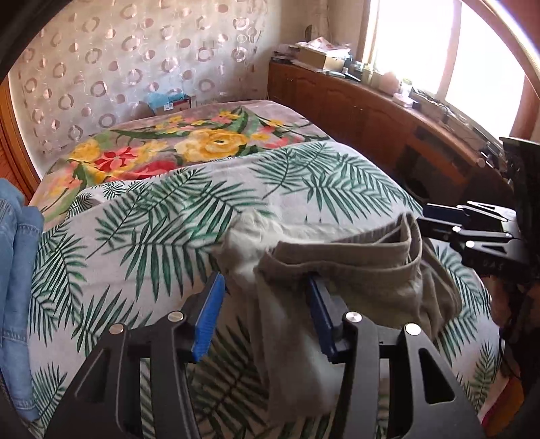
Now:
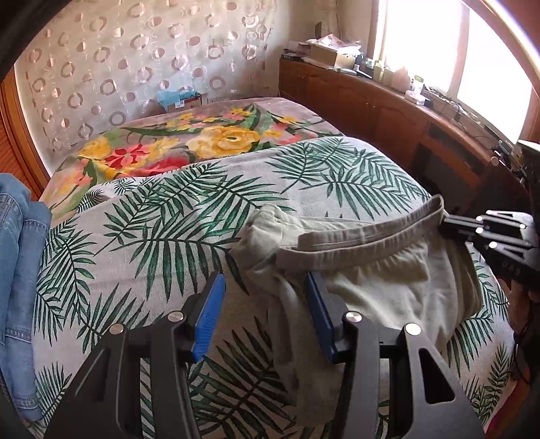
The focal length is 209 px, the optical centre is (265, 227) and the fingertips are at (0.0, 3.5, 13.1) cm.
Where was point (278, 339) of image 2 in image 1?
[257, 336]
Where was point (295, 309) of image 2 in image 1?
[276, 309]
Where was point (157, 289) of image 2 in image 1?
[146, 291]
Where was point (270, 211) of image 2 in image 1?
[250, 216]
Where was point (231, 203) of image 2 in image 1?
[214, 208]
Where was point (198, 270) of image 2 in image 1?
[184, 273]
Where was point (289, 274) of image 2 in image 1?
[271, 275]
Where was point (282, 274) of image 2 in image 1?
[263, 275]
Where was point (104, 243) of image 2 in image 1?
[95, 247]
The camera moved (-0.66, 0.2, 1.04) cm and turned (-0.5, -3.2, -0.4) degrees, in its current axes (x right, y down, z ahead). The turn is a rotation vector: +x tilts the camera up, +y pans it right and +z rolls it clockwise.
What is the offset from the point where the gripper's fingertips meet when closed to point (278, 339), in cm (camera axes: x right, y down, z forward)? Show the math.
Same point in image 1: (257, 336)
Lens distortion: too large to triangulate
Depth by eye ≈ 11.3 cm
Right of the camera ≈ 0.8 cm
Down from the camera ≈ 6.8 cm
From the fingertips = (right, down, depth) − fingertips = (0.8, 6.8, 11.3) − (0.0, 3.5, 13.1) = (0.8, 3.3, -1.8) cm
Would the fingertips close on that exact spot? no
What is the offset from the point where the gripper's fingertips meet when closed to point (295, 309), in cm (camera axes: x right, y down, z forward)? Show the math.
Same point in image 1: (276, 309)
Lens distortion: too large to triangulate
Depth by eye ≈ 11.2 cm
Right of the camera ≈ 1.7 cm
Down from the camera ≈ 4.7 cm
From the fingertips = (right, down, depth) − fingertips = (1.7, 4.7, 11.2) − (0.0, 3.5, 13.1) = (1.7, 1.2, -1.9) cm
Would the fingertips close on that exact spot? yes
